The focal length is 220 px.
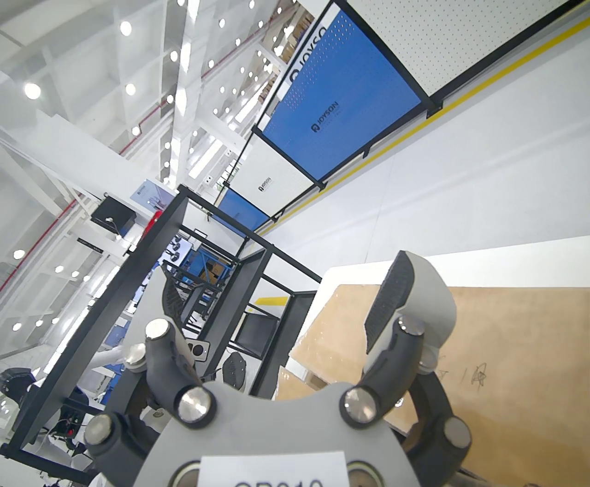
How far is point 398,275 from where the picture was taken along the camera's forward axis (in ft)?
0.28

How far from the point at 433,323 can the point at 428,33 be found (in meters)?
2.21

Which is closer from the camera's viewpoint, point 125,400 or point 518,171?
point 125,400

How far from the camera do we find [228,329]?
672mm

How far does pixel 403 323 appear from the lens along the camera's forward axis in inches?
2.74

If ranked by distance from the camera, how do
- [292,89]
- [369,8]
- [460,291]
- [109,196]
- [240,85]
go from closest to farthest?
[460,291]
[369,8]
[292,89]
[109,196]
[240,85]

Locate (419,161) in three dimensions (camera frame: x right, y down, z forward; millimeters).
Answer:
(952, -592, 1579)

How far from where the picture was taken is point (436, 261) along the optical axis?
0.38 metres

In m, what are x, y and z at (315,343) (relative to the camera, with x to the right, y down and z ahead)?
(0.033, 0.129, 0.286)

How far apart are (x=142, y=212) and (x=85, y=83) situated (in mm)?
2391

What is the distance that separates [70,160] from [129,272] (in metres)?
3.08

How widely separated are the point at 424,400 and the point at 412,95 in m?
2.32

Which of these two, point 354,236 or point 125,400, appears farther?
point 354,236

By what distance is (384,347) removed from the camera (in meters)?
0.07

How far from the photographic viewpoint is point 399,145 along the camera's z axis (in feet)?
6.42

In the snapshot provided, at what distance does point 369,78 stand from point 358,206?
3.461 feet

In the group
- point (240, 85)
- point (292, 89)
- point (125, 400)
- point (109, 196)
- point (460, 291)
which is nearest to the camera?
point (125, 400)

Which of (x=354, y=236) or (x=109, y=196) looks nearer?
(x=354, y=236)

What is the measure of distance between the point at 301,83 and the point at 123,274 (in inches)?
81.95

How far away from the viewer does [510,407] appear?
0.362ft

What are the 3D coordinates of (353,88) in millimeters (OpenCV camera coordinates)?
(548, -1315, 1822)

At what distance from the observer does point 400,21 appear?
4.602ft

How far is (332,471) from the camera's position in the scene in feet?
0.15
